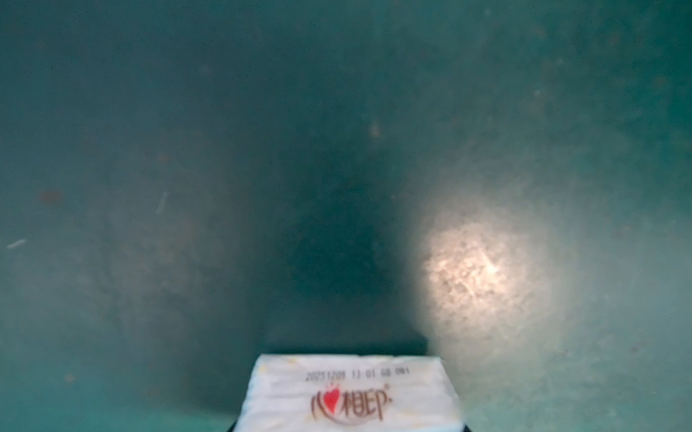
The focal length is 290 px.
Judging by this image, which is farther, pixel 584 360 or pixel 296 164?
pixel 584 360

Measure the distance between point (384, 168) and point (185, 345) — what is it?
0.07m

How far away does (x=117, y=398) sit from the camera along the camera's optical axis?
0.09m

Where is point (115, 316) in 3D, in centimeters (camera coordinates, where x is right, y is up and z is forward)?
(-6.3, -2.6, 7.7)

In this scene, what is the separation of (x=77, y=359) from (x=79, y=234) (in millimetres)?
41

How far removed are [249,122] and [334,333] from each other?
0.06m

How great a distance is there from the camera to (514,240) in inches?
2.73

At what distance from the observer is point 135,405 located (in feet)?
0.30

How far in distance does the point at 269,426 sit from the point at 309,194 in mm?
50

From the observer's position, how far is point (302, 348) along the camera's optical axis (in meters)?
0.08

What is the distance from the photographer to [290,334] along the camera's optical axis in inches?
3.13

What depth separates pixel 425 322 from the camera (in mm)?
78

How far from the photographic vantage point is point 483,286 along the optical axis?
7.4 centimetres

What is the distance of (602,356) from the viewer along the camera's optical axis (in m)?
0.08

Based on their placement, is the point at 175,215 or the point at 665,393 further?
the point at 665,393

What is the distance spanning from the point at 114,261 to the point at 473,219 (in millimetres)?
88

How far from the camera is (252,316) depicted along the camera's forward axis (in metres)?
0.08

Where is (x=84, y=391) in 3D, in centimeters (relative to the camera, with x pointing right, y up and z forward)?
(-8.3, -5.2, 8.8)

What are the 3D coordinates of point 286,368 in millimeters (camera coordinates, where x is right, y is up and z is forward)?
(-16, -39, 76)

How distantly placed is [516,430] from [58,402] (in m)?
0.15
